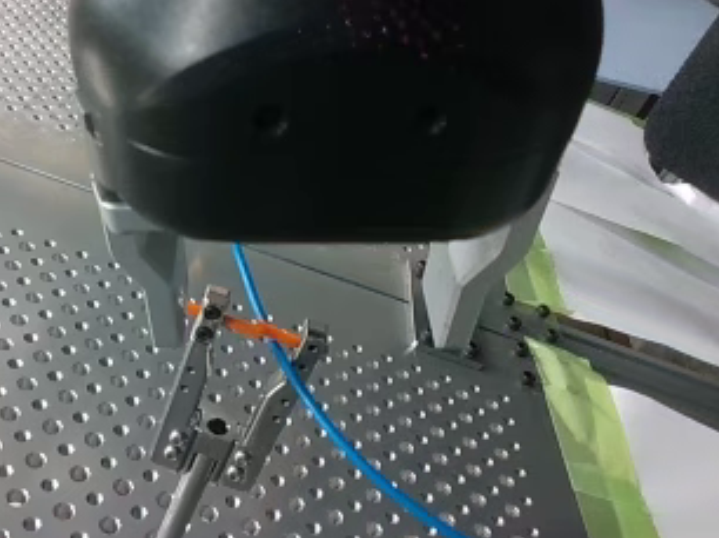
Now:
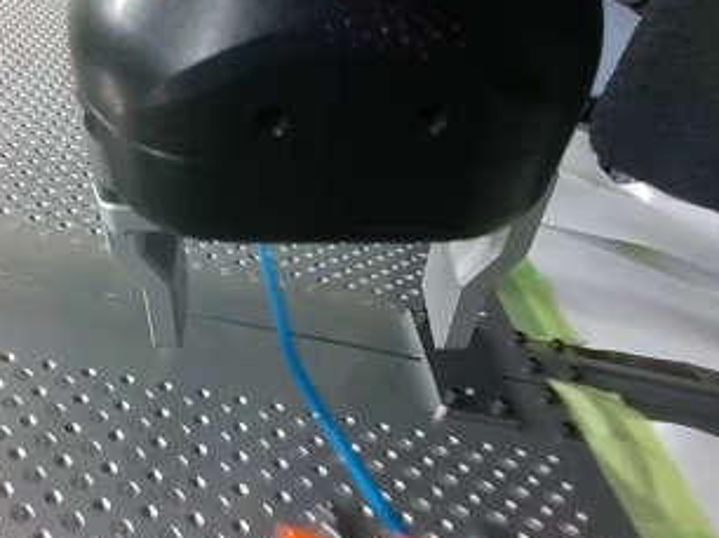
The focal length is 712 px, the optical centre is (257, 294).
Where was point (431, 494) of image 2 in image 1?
[384, 404]
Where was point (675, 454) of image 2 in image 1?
[623, 415]
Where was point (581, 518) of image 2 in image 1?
[515, 446]
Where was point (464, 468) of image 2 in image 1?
[420, 391]
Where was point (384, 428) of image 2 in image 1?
[358, 349]
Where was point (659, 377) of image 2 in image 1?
[634, 352]
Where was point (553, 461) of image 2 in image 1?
[504, 400]
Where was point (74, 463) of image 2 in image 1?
[88, 330]
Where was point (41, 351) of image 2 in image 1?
[76, 243]
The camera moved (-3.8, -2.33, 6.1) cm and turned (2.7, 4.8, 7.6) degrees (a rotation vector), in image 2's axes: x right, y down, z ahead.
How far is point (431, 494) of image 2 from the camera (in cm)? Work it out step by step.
In image 1: (384, 404)
Lens distortion: small
Corrected for the turn = (384, 404) rotated by (-2.7, -4.8, -7.6) degrees = (340, 423)
Disparity in x = 340 - 431 = -91 px
Pixels from centre = 340 - 257 = 83 px
Depth = (focal length * move right - pixels from centre * move ahead) / disparity = (712 * (-3.8) - 83 * 6.1) / (-91) = (-2705.6 - 506.3) / (-91) = -3211.9 / (-91) = 35.3 cm
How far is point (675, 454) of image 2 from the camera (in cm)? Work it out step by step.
In image 1: (623, 415)
Lens distortion: small
Corrected for the turn = (623, 415) rotated by (-2.7, -4.8, -7.6) degrees = (567, 400)
Disparity in x = 567 - 675 = -108 px
Pixels from centre = 567 - 257 = 310 px
Depth = (focal length * move right - pixels from centre * move ahead) / disparity = (712 * (-3.8) - 310 * 6.1) / (-108) = (-2705.6 - 1891) / (-108) = -4596.6 / (-108) = 42.6 cm
